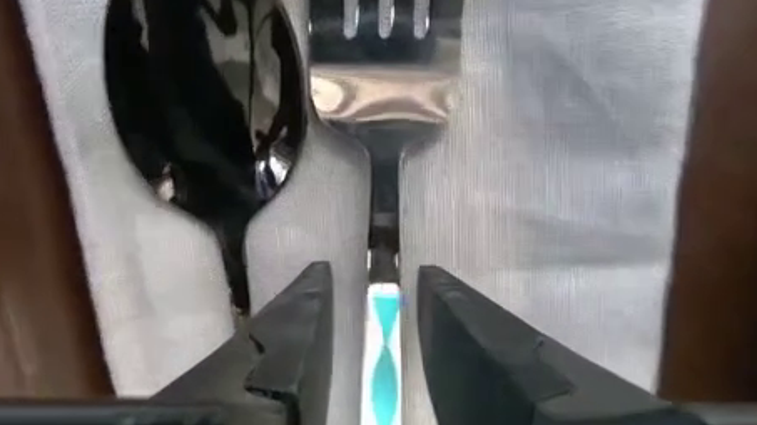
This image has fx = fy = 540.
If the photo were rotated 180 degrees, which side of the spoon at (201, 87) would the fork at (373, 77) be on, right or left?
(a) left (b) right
(a)
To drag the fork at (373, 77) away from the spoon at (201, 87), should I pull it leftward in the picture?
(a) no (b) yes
(a)
